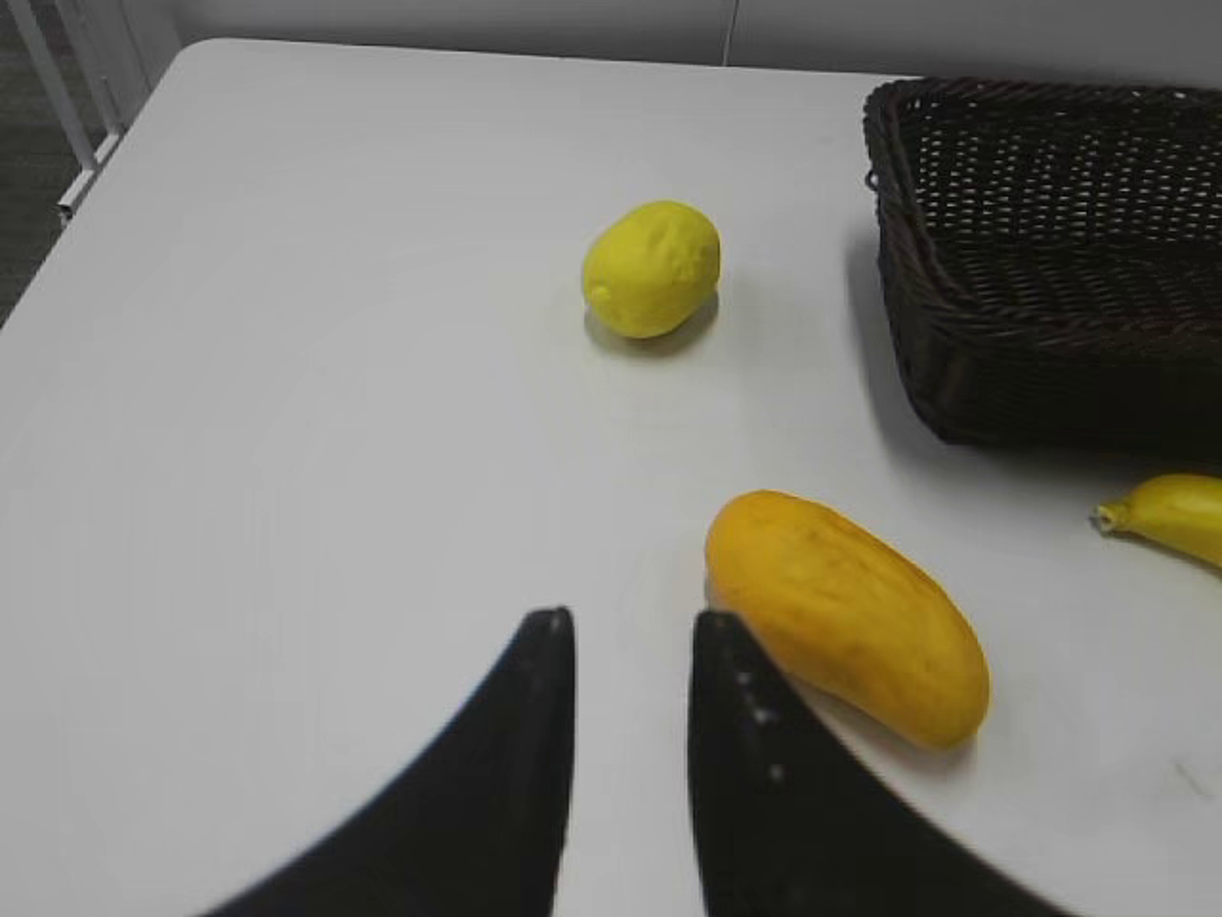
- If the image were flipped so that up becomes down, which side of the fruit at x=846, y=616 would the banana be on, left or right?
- Right.
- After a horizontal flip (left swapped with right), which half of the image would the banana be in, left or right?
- Left.
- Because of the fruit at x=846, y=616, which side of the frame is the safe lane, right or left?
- Left.
